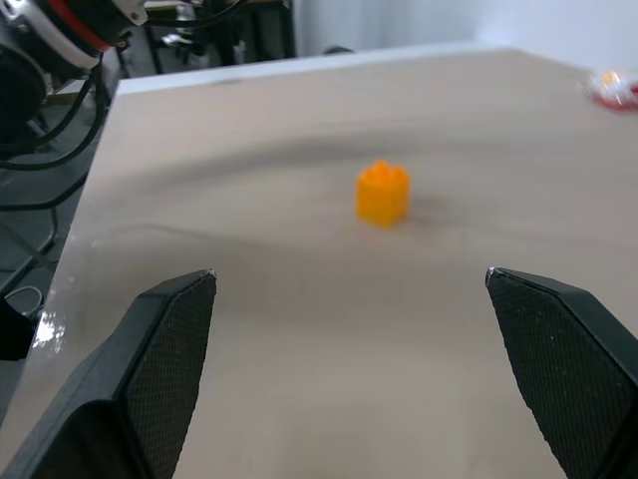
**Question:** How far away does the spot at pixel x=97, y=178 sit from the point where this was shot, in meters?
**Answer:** 0.412 meters.

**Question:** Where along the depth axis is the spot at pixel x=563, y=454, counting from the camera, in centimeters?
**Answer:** About 7.2 centimeters from the camera.

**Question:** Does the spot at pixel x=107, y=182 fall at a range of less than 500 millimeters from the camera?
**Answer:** Yep.

